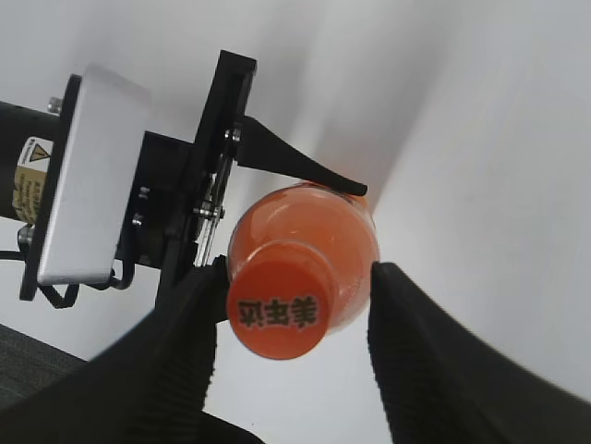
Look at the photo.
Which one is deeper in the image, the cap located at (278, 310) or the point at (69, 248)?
the point at (69, 248)
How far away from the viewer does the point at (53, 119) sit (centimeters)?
22.6 cm
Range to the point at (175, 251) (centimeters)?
22.0 cm
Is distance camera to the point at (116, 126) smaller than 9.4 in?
yes
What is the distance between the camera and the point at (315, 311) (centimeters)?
12.3 cm
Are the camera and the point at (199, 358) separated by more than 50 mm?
yes
